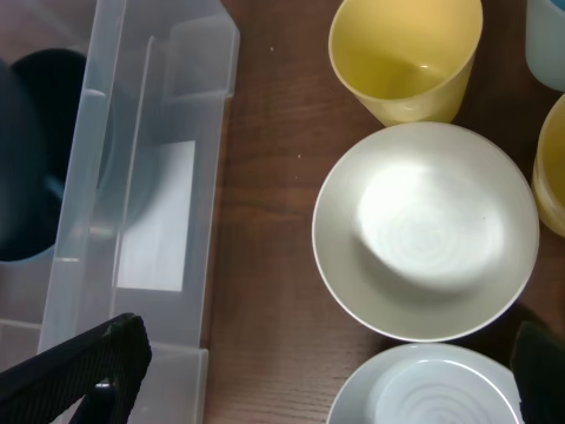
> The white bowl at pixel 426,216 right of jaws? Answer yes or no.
Yes.
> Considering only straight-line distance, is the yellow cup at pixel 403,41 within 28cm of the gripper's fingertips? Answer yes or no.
Yes.
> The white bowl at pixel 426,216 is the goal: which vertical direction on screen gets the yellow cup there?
Down.
